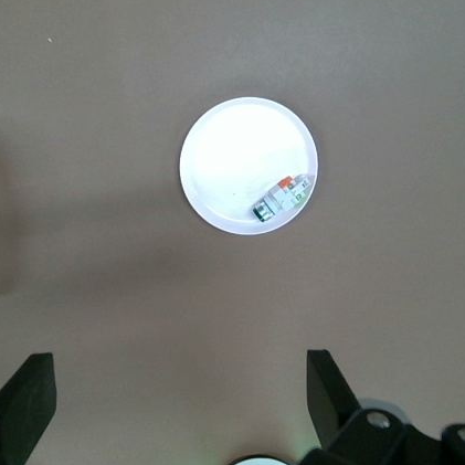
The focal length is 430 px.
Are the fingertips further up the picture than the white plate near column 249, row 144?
No
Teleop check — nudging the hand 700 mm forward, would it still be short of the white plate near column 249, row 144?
No
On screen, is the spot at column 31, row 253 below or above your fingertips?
Above
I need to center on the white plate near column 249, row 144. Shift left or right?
Right
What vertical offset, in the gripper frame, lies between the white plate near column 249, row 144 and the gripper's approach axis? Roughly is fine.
Up: 92 mm
